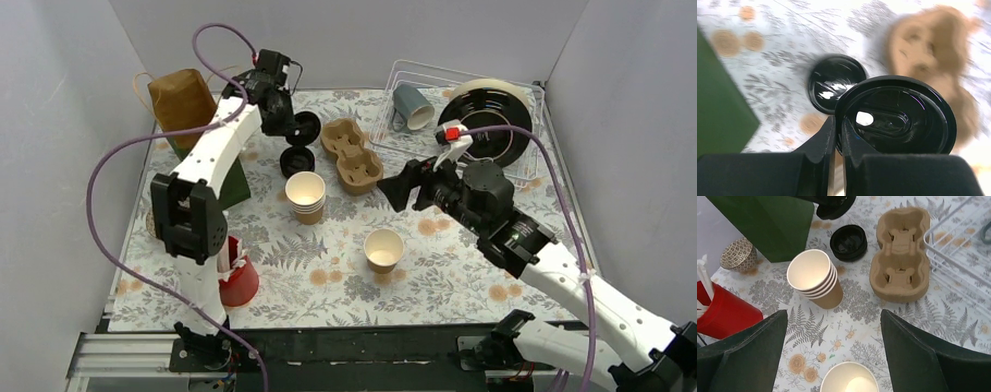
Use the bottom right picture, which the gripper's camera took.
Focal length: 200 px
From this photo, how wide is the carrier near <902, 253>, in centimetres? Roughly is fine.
about 9 centimetres

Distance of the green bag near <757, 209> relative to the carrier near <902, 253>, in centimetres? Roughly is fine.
about 31 centimetres

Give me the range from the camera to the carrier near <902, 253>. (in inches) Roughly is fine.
about 15 inches

